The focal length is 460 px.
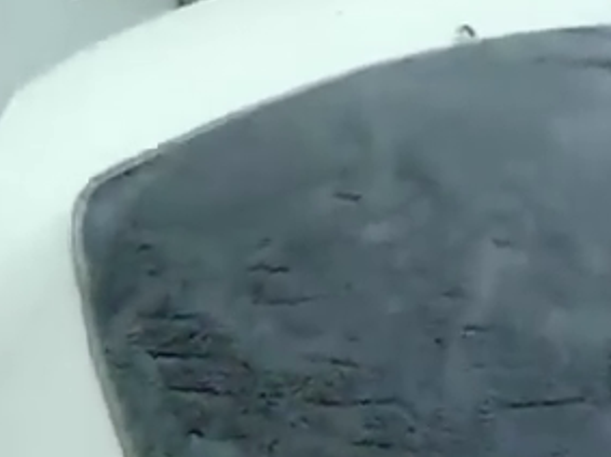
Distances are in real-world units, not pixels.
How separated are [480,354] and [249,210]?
0.442 feet

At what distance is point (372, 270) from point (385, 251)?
12 millimetres

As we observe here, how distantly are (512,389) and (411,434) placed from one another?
0.037 metres

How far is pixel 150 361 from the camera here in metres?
0.171

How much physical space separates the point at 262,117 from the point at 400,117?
9.6 cm

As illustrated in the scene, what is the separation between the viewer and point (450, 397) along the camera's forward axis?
131mm

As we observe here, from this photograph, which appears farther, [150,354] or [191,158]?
[191,158]

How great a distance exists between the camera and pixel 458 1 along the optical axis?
54.6 cm

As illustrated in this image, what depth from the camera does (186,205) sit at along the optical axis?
247 millimetres

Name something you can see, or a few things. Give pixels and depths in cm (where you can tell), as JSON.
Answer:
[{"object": "white table", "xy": [3, 430]}, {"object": "grey plush towel", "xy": [456, 236], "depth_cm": 18.6}]

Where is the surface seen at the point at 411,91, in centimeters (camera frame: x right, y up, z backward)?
(6.8, 9.8, -30.7)

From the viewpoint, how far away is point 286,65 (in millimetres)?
405

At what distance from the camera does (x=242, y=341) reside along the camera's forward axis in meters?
0.168

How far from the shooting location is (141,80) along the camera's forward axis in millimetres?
495

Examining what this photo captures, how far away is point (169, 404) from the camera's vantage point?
0.504 ft

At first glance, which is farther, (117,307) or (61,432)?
(117,307)

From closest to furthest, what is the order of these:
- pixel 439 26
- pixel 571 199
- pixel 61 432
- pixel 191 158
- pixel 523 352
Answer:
pixel 523 352
pixel 61 432
pixel 571 199
pixel 191 158
pixel 439 26

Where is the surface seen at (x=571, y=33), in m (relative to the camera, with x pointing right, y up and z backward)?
(0.264, 0.229, -0.406)
